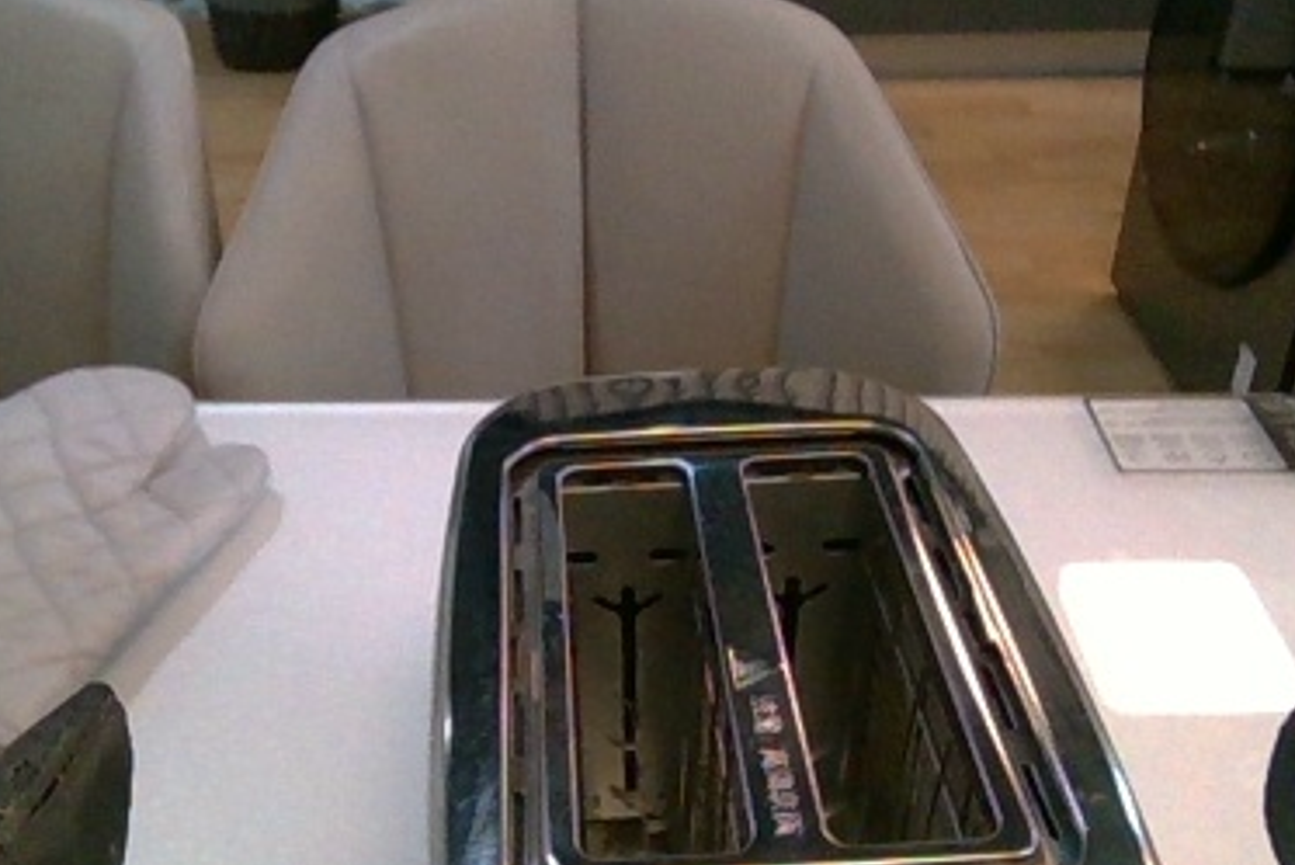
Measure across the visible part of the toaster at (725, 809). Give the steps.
Real size ≈ 15.0 cm
Endpoints: (435, 809), (1137, 809)
Size in the image = 1137 - 435 = 702 px
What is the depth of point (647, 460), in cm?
40.7
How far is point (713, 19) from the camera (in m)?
0.893
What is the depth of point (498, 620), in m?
0.347
